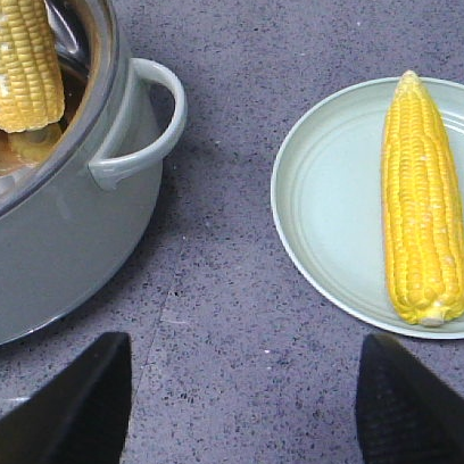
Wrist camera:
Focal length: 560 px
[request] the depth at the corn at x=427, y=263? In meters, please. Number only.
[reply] 0.321
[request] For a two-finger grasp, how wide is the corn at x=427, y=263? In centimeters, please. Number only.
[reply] 4.5
